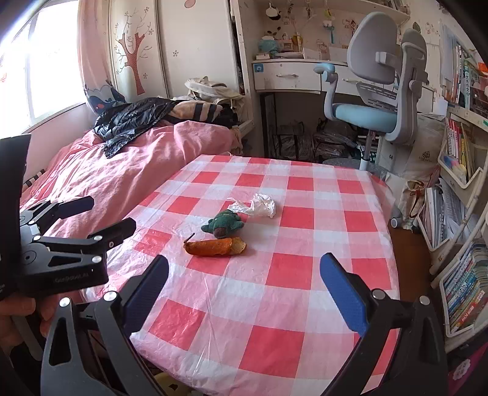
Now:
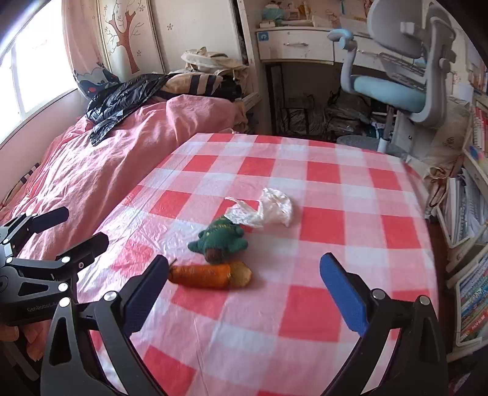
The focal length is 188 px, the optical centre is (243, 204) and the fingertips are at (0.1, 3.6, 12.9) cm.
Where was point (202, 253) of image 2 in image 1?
[211, 232]
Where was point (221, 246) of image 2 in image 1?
[225, 225]
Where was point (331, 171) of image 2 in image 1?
[307, 183]
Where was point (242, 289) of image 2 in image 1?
[239, 255]
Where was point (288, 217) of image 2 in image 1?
[272, 211]
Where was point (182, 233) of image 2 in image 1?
[194, 223]
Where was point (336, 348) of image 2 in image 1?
[309, 294]
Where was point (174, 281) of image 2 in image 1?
[190, 251]
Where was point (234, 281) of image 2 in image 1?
[233, 250]
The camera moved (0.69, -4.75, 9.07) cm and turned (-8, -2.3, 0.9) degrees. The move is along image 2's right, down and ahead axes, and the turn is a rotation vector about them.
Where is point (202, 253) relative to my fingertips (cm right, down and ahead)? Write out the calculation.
Match in image 1: (211, 232)
Lens distortion: small
With the camera's turn undone = (211, 232) rotated by (8, 2.3, -0.9) degrees = (219, 206)
Disparity in y = 206 - 253 = -47 px
Pixels from centre = 206 - 204 = 2 px
Depth = (focal length · move down - pixels from centre · move ahead) / disparity = (188 · (-4.75) - 2 · 9.07) / (-47) = (-893 - 18.14) / (-47) = -911.14 / (-47) = 19.4 cm
Right of the camera ≈ -4.4 cm
Down from the camera ≈ 5.3 cm
From the fingertips = (right, down, depth) - fingertips = (-4.4, 5.3, 19.4) - (0.1, 3.6, 12.9) = (-4.5, 1.7, 6.5) cm
Would closing now pinch that exact spot? no
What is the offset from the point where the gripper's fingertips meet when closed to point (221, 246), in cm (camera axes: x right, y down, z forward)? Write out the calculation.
Match in image 1: (225, 225)
Lens distortion: small
With the camera's turn undone = (225, 225) rotated by (8, 2.3, -0.9) degrees = (233, 199)
Disparity in y = 199 - 246 = -47 px
Pixels from centre = 199 - 204 = -5 px
Depth = (focal length · move down - pixels from centre · move ahead) / disparity = (188 · (-4.75) - (-5) · 9.07) / (-47) = (-893 - (-45.35)) / (-47) = -847.65 / (-47) = 18.0 cm
Right of the camera = (x - centre x) · depth / focal length = (221 - 243) · 18.0 / 188 = -2.1 cm
Down from the camera = (y - centre y) · depth / focal length = (246 - 204) · 18.0 / 188 = 4.0 cm
From the fingertips = (right, down, depth) - fingertips = (-2.1, 4.0, 18.0) - (0.1, 3.6, 12.9) = (-2.2, 0.4, 5.1) cm
Would closing now pinch that exact spot? no
